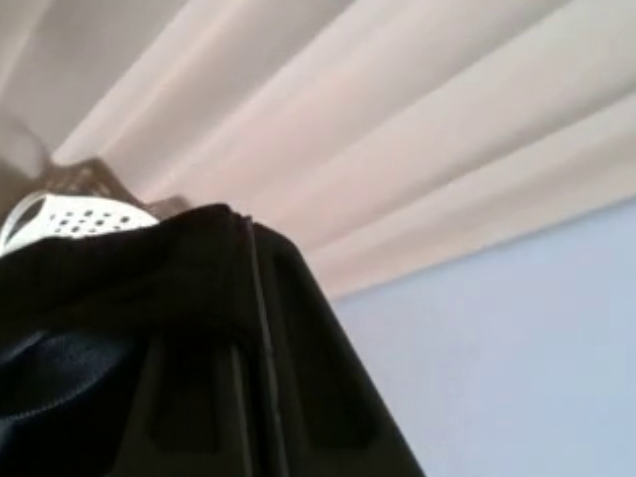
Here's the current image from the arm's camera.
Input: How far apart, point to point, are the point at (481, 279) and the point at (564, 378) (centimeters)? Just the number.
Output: 21.7
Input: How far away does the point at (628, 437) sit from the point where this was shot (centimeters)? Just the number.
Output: 93.7
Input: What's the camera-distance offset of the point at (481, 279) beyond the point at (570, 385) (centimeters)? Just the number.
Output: 15.8
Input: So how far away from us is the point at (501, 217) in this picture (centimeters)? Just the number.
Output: 118.2
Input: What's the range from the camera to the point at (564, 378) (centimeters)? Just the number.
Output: 102.1
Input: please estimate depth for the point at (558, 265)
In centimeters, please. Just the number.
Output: 108.4
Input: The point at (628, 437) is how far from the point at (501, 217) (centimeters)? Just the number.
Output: 39.9
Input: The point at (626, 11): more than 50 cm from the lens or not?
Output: yes
